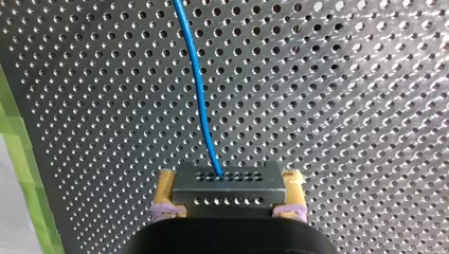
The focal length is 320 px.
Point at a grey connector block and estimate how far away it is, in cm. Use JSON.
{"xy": [240, 194], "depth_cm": 11.3}
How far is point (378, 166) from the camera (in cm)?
37.6
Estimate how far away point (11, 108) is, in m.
0.420
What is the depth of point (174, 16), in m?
0.332
